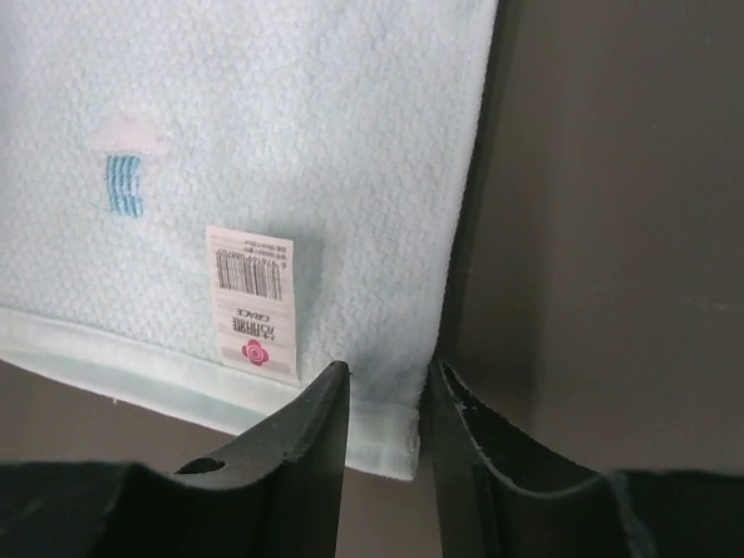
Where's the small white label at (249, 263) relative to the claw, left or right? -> left
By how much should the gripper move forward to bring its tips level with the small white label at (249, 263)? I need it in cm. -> 2.7 cm
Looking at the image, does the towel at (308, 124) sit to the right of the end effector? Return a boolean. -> false
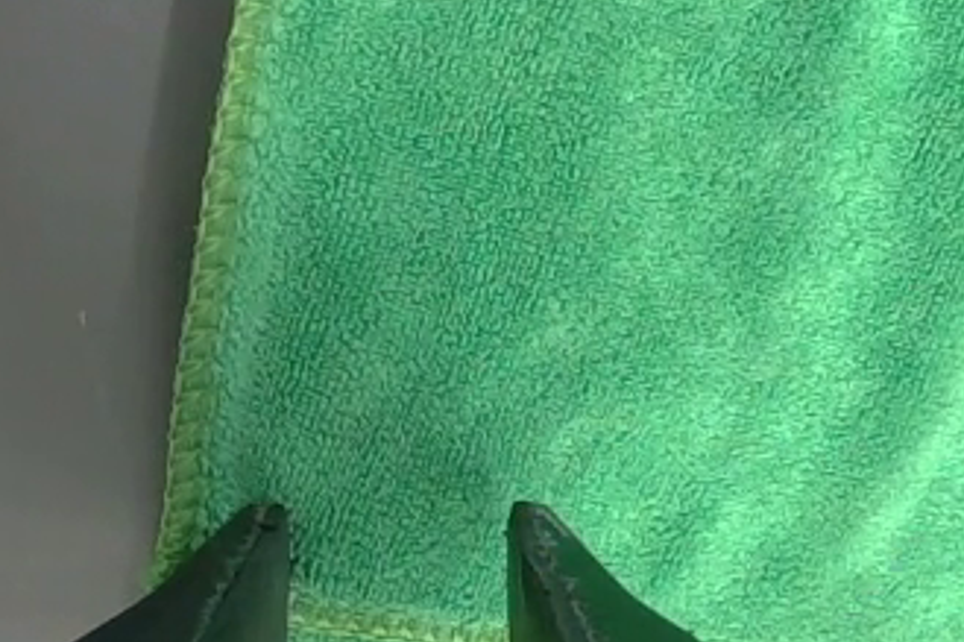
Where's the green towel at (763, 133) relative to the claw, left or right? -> right
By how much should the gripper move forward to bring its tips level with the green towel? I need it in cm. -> 4.9 cm
